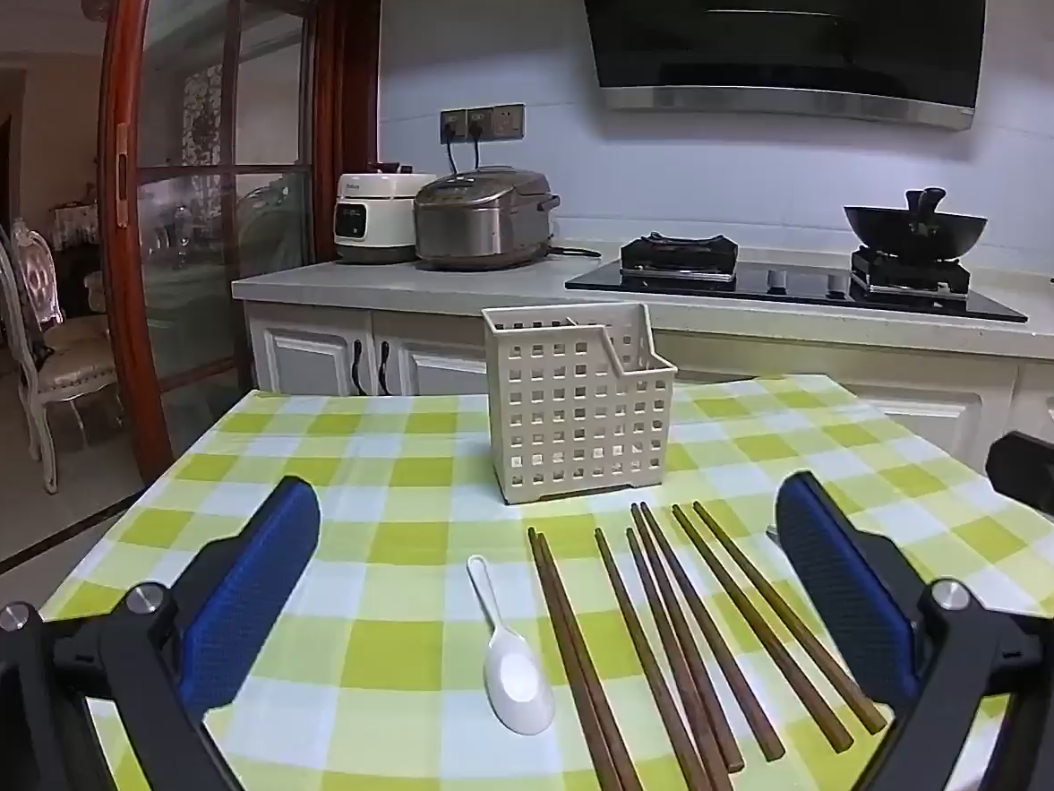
Q: Who's closer to the camera, the translucent white spoon or the rice cooker?
A: Of the two, the translucent white spoon and the rice cooker, the one nearest the camera is the translucent white spoon.
Q: Who's closer to the camera, the pot at x=921, y=235 or the white perforated utensil basket?
A: Of the two, the pot at x=921, y=235 and the white perforated utensil basket, the one nearest the camera is the white perforated utensil basket.
Q: How far is the pot at x=921, y=235 located from the white perforated utensil basket at x=583, y=384?
A: The real-world distance between the pot at x=921, y=235 and the white perforated utensil basket at x=583, y=384 is approximately 74.1 cm.
Q: Does the white perforated utensil basket fit in 8 cm of space side to side? Reply YES or NO.
A: NO
